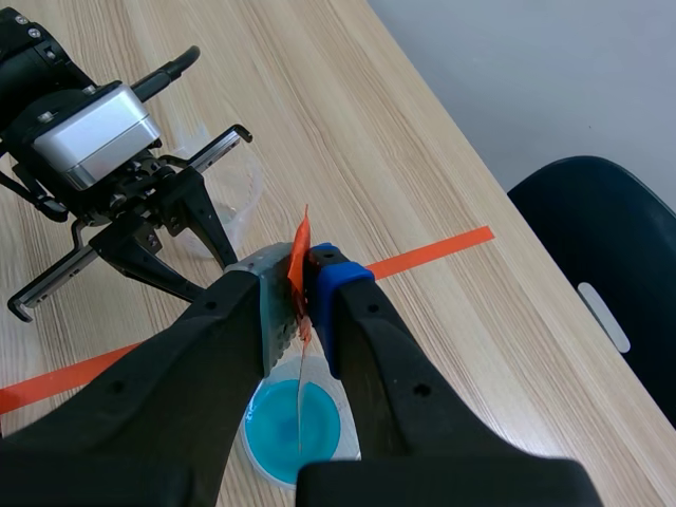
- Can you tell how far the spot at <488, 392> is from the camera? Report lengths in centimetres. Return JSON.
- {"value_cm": 43.7}
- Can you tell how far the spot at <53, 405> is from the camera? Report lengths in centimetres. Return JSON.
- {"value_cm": 33.7}
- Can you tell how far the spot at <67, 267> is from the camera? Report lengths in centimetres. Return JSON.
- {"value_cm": 23.4}
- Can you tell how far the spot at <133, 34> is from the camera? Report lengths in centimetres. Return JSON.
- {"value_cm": 55.7}
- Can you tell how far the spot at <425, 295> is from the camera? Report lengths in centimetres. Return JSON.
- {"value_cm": 47.4}
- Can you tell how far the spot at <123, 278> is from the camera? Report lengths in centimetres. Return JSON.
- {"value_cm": 40.0}
